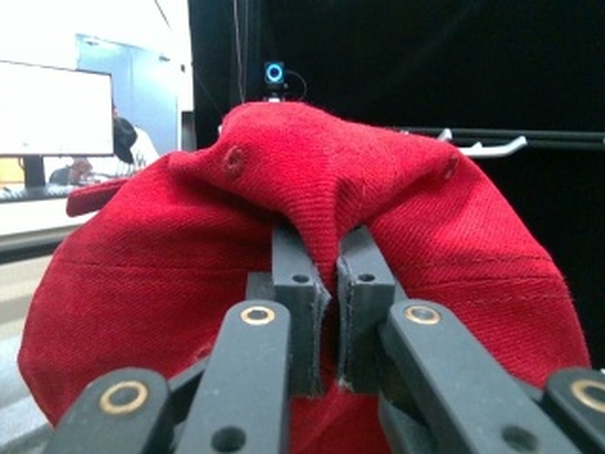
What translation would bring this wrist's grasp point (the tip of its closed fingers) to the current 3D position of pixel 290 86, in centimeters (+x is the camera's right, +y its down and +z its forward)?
(-4.8, -51.5, 136.3)

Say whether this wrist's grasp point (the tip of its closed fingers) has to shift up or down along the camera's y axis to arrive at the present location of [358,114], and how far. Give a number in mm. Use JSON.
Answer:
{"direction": "up", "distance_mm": 373}

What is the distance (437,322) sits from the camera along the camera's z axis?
0.244 feet

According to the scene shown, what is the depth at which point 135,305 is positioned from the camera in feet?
0.351

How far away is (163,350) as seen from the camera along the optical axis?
11.1 cm

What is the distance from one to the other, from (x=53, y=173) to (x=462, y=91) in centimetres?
162.2

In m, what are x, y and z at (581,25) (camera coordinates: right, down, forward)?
(0.632, -0.459, 0.974)

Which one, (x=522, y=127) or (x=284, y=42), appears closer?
(x=522, y=127)

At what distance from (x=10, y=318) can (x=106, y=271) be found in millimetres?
1513

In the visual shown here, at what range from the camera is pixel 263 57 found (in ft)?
4.802

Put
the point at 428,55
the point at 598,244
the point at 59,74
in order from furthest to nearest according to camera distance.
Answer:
the point at 59,74 → the point at 428,55 → the point at 598,244

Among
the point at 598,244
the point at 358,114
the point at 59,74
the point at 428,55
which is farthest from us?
the point at 59,74

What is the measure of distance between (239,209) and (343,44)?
1.357 meters

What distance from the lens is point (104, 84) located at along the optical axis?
173.8cm

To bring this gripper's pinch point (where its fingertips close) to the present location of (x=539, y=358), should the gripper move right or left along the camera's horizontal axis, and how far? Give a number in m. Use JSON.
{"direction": "right", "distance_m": 0.055}

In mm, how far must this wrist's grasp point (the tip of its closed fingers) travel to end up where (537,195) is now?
1115

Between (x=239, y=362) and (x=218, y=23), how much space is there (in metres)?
1.510

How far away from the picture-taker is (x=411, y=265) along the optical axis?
0.111m

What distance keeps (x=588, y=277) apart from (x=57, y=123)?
1867 millimetres

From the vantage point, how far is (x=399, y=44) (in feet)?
4.030

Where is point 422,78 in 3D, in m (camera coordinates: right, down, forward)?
(0.344, -0.429, 1.208)

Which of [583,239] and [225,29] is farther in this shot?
[225,29]

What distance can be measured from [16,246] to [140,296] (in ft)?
3.603

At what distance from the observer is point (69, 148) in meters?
1.657

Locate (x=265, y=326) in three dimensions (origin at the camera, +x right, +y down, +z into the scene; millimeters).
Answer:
(-7, 17, 72)

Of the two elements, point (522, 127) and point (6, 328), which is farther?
point (6, 328)

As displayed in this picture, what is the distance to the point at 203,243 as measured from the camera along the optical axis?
0.366 feet
